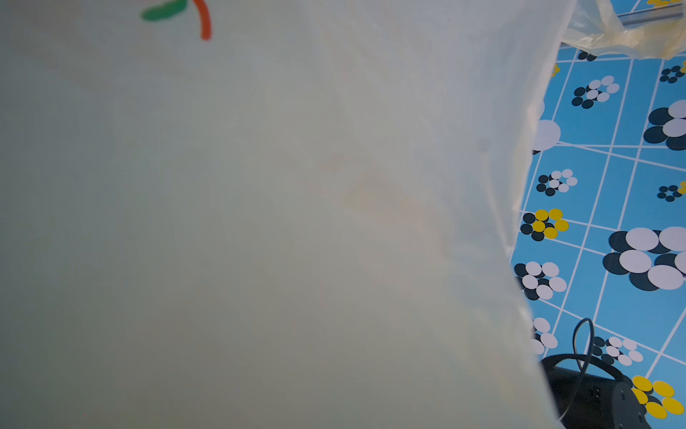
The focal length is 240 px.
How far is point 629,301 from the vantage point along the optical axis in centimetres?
53.4

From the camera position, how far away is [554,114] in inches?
24.66

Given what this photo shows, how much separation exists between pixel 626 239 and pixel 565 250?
11.1cm

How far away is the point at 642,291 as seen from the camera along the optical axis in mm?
522

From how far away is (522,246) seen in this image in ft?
2.183

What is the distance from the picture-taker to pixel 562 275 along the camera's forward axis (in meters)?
0.610

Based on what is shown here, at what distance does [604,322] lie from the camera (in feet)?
1.837

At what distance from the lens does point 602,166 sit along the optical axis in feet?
1.855

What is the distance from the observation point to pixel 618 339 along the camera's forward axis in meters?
0.544

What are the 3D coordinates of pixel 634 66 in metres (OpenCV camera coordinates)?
(0.620, -0.277, 0.535)

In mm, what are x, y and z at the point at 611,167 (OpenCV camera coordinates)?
(587, -68, 557)

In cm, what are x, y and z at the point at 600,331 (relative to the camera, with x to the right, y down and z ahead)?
(56.6, 29.3, 56.3)

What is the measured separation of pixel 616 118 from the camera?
553 mm
